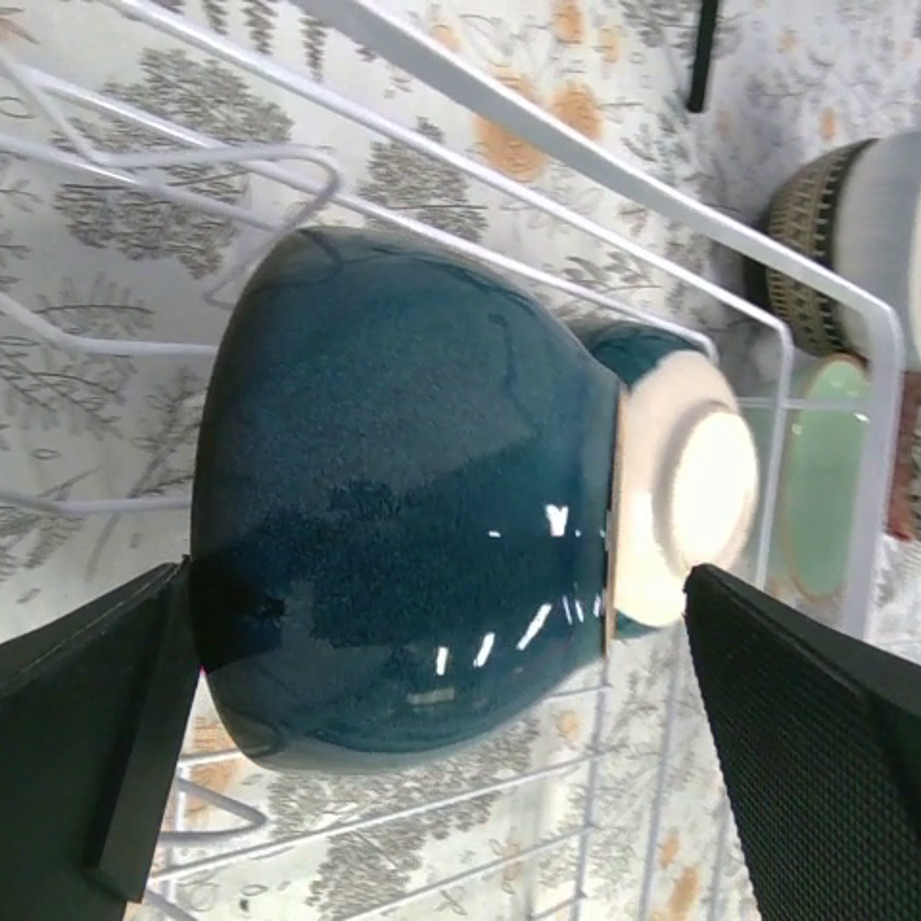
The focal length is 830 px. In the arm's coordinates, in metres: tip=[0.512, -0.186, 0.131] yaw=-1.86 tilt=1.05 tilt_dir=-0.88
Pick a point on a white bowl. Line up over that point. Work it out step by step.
White bowl: pixel (908, 225)
Where the gripper would land: (441, 573)
Offset right in the image ≈ 0.290 m
Offset up in the image ≈ 0.109 m
Image right, in the arm's axes = (cos(yaw), sin(yaw)) = (cos(-1.86), sin(-1.86)) = (-0.285, -0.958)
Image up, in the arm's axes = (-sin(yaw), cos(yaw)) = (0.958, -0.285)
Move = offset right × image right + offset up × image up = 0.290 × (-0.285, -0.958) + 0.109 × (0.958, -0.285) = (0.022, -0.309) m
Goal = tip + move = (0.512, -0.186) + (0.022, -0.309) = (0.534, -0.495) m
Distance to move = √(0.022² + (-0.309)²) = 0.310 m
Lined up already (within 0.02 m)? 0.310 ≥ 0.02, so no
